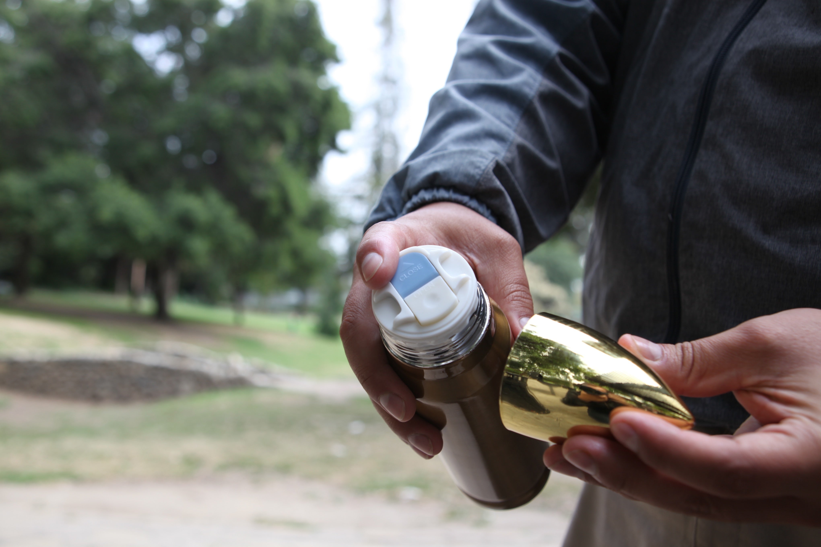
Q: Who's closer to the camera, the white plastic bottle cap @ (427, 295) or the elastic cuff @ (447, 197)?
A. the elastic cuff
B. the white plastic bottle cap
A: B
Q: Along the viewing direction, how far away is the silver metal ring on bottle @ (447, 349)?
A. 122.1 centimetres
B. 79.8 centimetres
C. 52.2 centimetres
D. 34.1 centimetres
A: D
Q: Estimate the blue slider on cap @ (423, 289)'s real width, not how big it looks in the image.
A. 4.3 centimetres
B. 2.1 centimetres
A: B
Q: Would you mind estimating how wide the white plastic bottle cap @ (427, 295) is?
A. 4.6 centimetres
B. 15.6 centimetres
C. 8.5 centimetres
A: A
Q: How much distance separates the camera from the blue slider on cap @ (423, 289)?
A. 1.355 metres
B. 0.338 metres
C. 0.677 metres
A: B
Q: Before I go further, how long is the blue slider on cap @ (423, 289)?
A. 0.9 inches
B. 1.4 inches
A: B
